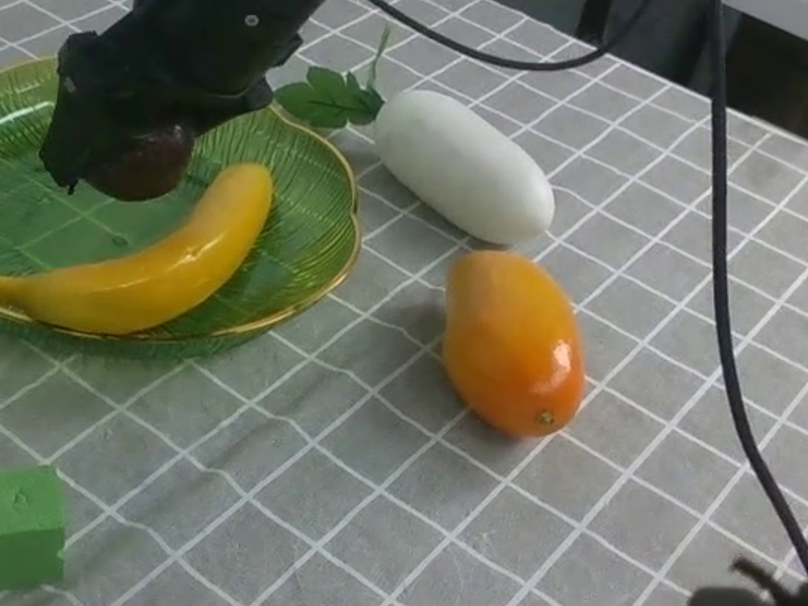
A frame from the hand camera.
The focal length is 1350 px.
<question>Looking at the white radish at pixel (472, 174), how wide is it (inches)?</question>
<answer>2.2 inches</answer>
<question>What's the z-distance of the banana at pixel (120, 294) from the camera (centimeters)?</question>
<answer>62.2 centimeters</answer>
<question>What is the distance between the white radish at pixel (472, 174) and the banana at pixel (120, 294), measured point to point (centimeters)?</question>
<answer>23.2 centimeters</answer>
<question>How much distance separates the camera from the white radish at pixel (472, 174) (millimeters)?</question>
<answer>747 millimeters</answer>
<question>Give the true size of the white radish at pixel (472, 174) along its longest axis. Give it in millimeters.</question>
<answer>123 millimeters</answer>
